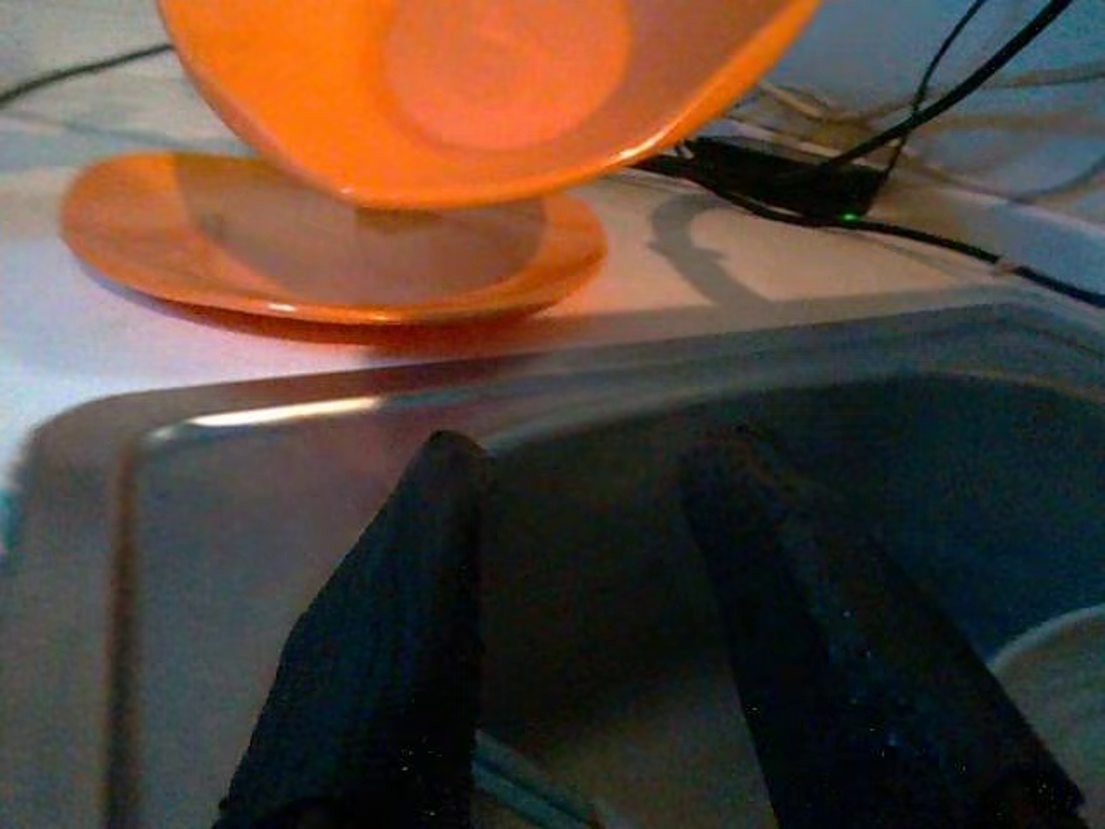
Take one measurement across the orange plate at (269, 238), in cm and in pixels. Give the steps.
Physical span ≈ 20.1 cm
Edge pixels: (63, 215), (592, 275)
Span in the image = sqrt((592 - 63)^2 + (275 - 215)^2) = 532 px
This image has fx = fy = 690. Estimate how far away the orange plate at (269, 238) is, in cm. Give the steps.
Depth = focal length * physical span / span in the image = 690 * 20.1 / 532 = 26.1 cm
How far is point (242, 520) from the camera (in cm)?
14.8
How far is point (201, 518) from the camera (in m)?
0.146
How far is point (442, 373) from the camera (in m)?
0.213
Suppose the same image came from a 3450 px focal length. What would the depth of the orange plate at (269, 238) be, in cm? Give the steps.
Depth = focal length * physical span / span in the image = 3450 * 20.1 / 532 = 130.3 cm
